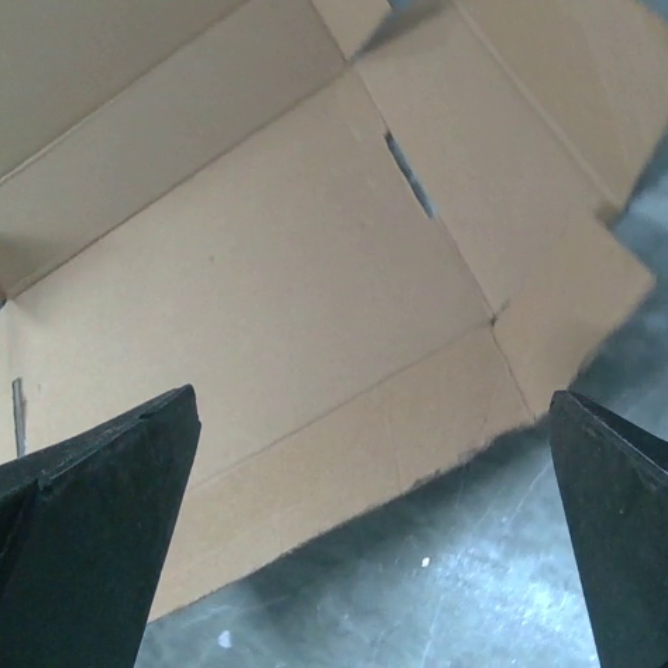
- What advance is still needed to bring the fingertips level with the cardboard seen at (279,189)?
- Around 0.197 m
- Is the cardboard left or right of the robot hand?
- Left
